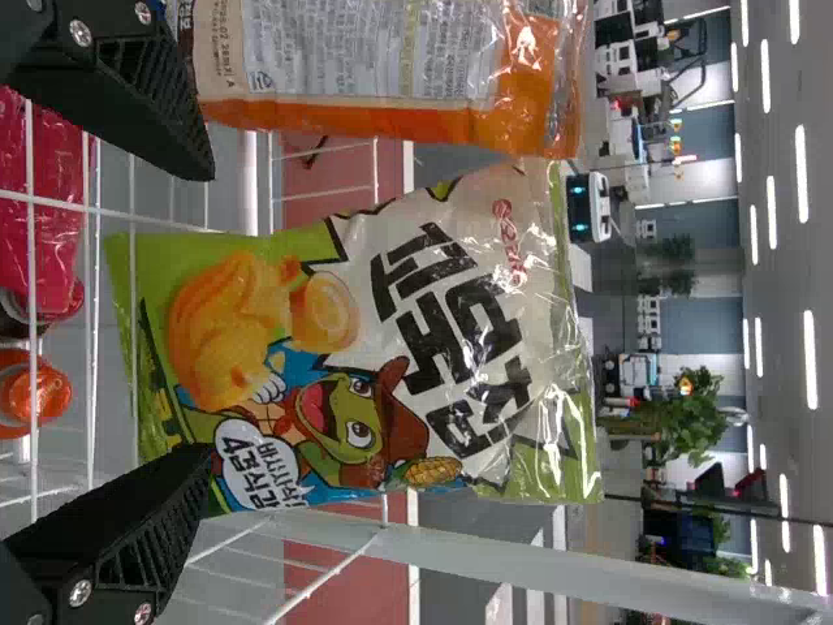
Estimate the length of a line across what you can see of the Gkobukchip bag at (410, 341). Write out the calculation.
Physical size ≈ 22.3 cm
Opposite edges: (134, 364), (578, 328)
Size in pixels = sqrt((578 - 134)^2 + (364 - 328)^2) = 445 px
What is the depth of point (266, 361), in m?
0.240
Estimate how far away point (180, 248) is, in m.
0.263
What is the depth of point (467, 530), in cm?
307.9
